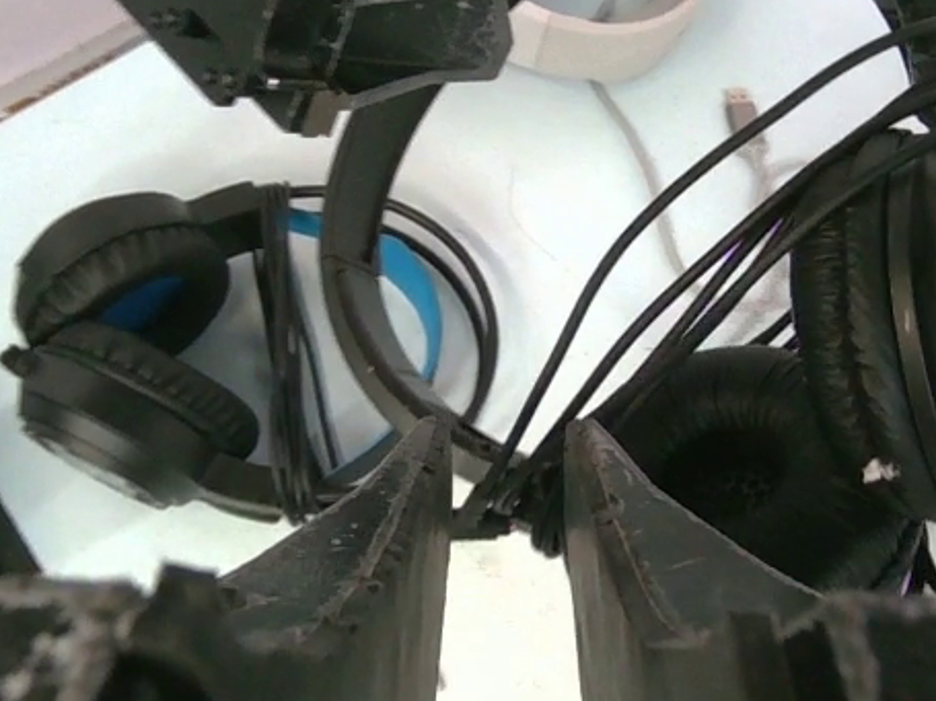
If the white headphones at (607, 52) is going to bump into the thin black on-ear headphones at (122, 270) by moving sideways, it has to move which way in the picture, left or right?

left

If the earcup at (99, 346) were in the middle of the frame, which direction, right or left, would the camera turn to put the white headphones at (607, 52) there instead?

right

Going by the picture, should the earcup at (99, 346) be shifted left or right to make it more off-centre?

left

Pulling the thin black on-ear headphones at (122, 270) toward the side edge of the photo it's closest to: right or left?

left

